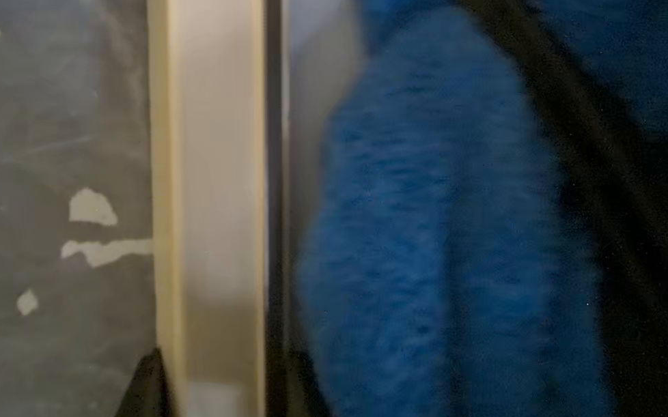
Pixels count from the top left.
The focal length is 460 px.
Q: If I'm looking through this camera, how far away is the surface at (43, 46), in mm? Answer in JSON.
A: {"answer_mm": 72}
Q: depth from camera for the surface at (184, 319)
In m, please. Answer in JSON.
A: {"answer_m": 0.079}
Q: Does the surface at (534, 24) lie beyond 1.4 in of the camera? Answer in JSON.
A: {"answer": true}
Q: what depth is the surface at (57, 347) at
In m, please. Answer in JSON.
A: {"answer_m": 0.087}
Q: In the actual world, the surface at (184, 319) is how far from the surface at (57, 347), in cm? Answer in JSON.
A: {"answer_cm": 3.2}
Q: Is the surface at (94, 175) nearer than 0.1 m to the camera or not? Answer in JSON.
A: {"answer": true}
